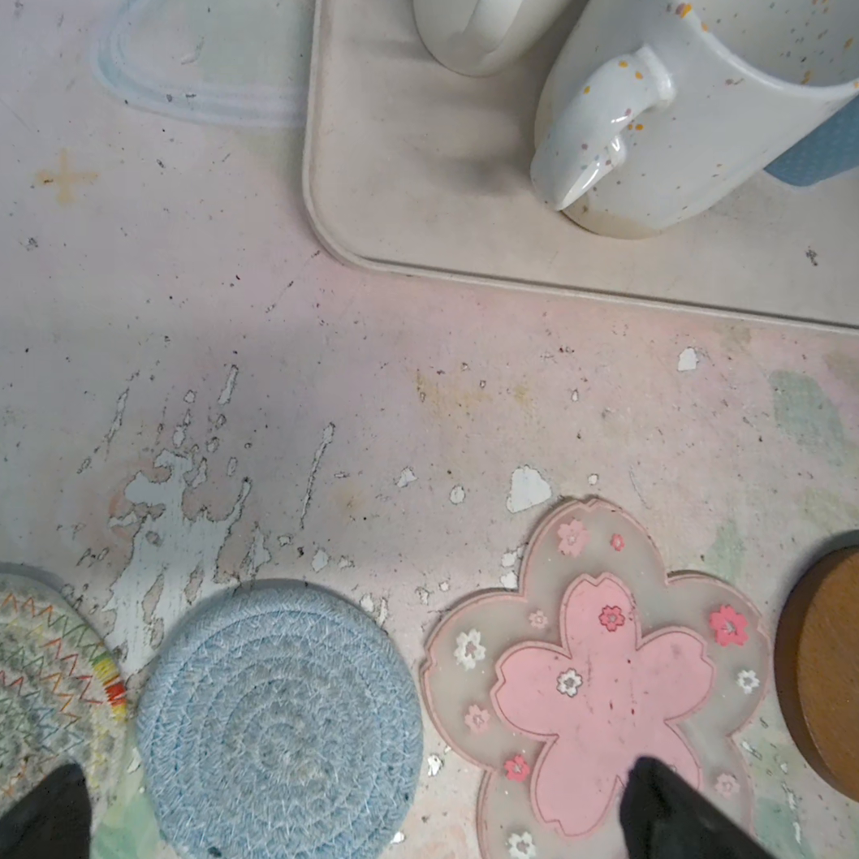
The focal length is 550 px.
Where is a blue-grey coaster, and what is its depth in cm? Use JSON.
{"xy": [279, 719], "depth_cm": 20.9}
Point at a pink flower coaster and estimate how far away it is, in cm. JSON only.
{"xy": [598, 669], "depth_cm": 23.3}
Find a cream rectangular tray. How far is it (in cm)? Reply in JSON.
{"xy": [420, 198], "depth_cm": 24.6}
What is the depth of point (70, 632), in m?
0.20
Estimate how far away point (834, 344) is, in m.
0.27
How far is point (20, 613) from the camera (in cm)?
20.2
